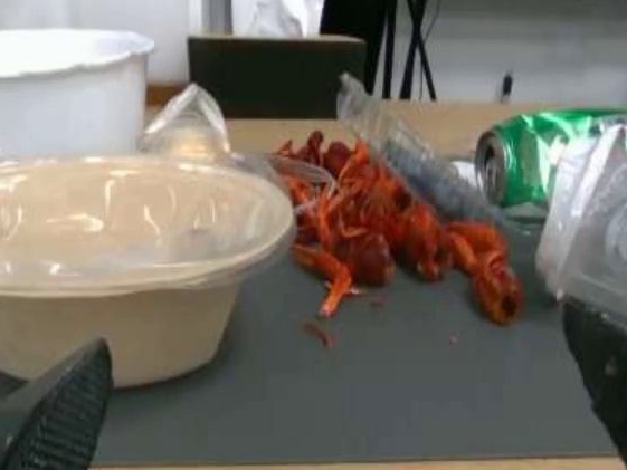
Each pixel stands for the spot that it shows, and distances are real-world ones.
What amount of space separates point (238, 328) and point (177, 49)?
52.1 centimetres

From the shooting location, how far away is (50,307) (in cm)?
23.4

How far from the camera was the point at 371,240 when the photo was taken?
0.382 meters

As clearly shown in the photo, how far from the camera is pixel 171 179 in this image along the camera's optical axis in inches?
13.82

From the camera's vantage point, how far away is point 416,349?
1.075 feet

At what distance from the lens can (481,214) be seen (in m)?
0.436

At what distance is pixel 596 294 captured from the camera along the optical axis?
1.133 ft

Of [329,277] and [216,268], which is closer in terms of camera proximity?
[216,268]

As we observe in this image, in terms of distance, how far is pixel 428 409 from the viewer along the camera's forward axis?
0.935ft

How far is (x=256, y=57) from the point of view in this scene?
0.711 meters

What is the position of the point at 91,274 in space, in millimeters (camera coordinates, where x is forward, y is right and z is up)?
(220, -92, -12)

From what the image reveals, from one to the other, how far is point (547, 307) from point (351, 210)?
0.476ft

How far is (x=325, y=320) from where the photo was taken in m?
0.347

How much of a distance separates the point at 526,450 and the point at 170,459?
171 mm

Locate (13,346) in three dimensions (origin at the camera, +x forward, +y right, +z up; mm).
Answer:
(255, -146, -41)

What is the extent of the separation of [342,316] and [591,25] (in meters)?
3.001

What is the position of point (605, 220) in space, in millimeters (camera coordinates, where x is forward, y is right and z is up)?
(333, 174, 6)

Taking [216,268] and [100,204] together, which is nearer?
[216,268]

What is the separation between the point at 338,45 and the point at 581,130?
0.327 m

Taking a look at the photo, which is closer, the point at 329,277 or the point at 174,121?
the point at 329,277

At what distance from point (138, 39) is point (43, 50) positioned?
11.6cm

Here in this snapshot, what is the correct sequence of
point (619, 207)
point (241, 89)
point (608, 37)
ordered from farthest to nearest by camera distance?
1. point (608, 37)
2. point (241, 89)
3. point (619, 207)

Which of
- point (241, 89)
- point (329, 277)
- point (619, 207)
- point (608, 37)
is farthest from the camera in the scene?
point (608, 37)
